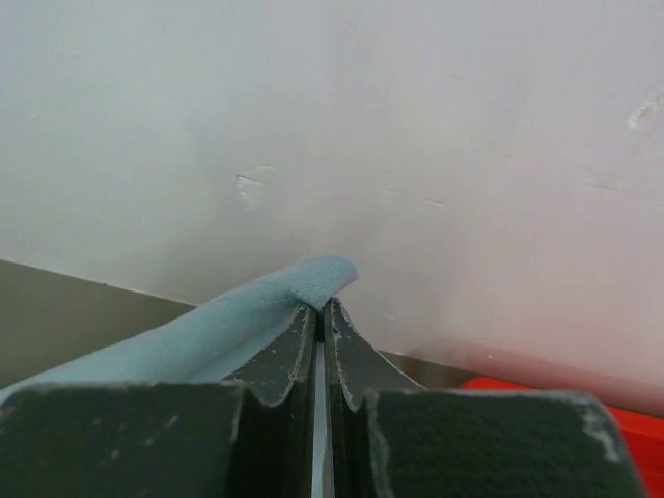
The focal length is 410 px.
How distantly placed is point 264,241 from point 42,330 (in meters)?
0.202

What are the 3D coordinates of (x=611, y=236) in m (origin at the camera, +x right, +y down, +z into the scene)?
(0.123, -0.007, 0.176)

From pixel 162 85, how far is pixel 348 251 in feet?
0.396

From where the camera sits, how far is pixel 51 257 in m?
0.305

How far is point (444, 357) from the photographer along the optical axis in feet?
1.079

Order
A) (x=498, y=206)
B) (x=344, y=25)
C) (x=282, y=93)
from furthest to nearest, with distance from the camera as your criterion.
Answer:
(x=498, y=206), (x=282, y=93), (x=344, y=25)

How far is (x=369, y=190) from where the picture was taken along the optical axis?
180 mm

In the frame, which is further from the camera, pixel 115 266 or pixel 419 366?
pixel 419 366

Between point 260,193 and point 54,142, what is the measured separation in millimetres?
101

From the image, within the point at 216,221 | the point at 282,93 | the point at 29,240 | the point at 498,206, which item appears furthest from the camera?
the point at 29,240

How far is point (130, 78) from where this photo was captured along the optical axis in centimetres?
15.1

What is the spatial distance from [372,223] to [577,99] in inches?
3.88

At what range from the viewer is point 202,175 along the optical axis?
0.630 feet

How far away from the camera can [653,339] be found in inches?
9.68

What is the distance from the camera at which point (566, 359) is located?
0.963 ft

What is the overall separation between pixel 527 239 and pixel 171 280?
0.239m

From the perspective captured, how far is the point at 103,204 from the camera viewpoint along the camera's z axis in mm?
230

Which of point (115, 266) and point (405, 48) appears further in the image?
point (115, 266)

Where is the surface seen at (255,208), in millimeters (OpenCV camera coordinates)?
(-39, -22, 206)

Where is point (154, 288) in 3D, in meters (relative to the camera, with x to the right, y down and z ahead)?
(-0.140, 0.029, 0.318)

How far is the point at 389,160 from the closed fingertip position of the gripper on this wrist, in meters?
0.065

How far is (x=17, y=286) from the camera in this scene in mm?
313

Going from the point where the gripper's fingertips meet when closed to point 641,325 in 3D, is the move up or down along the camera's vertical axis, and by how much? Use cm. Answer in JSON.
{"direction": "down", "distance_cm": 2.2}

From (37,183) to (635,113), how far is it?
0.277 m

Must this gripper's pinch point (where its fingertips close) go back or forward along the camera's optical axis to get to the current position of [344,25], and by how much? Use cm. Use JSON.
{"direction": "back", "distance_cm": 2.8}

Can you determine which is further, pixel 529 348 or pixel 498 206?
pixel 529 348

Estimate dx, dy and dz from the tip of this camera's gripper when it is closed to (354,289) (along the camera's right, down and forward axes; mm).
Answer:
(18, 4, 112)
